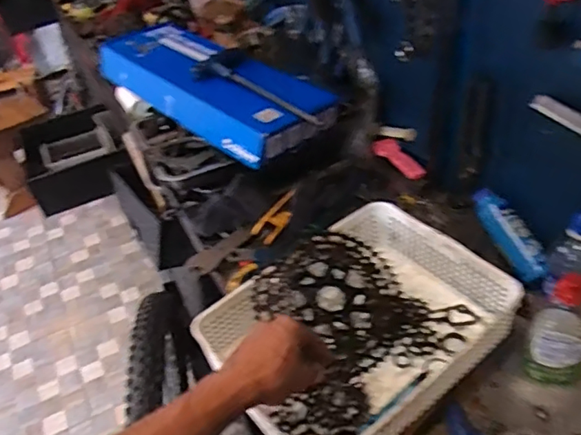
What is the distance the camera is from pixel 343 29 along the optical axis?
0.99 metres

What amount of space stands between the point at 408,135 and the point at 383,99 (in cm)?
8.5

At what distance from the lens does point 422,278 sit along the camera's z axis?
0.77m

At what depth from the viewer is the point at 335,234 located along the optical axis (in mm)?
749

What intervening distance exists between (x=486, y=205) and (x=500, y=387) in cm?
25.8

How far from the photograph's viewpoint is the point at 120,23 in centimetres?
162.0

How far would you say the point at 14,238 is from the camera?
7.443 ft

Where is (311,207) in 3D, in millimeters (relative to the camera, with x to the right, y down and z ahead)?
(34, -17, 912)

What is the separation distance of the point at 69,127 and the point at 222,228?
879mm

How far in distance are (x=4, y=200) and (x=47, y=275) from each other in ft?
1.55

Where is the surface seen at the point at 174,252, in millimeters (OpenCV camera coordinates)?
(-247, 75, 1173)

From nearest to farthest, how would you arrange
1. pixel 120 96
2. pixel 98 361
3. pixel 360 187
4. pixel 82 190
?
pixel 360 187, pixel 120 96, pixel 82 190, pixel 98 361

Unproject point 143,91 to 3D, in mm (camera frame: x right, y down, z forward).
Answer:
(-279, -239, 1045)

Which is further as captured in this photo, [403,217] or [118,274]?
[118,274]

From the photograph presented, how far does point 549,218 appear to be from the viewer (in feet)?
2.54

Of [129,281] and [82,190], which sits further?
[129,281]

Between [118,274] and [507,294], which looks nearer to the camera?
[507,294]

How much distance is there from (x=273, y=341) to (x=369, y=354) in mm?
211

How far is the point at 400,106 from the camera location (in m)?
1.00

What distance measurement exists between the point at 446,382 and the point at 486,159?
37.3 centimetres

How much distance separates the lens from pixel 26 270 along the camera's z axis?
213.3 cm

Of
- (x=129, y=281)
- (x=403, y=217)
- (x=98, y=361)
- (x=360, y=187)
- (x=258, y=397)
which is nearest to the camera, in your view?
(x=258, y=397)

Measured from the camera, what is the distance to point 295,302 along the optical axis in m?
0.69
